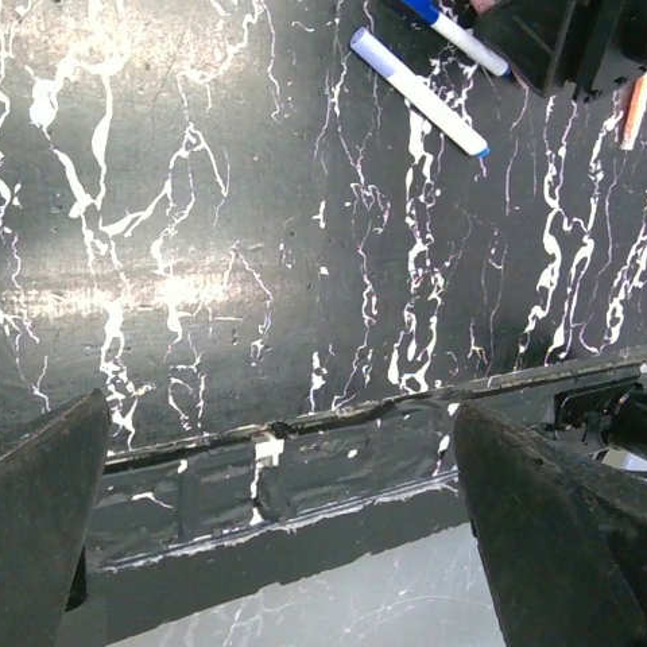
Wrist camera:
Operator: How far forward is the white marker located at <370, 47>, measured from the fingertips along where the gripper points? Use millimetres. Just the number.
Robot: 249
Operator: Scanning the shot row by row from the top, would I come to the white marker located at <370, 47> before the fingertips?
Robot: yes
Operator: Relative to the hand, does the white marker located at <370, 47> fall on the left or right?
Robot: right
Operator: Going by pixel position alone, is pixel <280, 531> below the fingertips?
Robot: yes
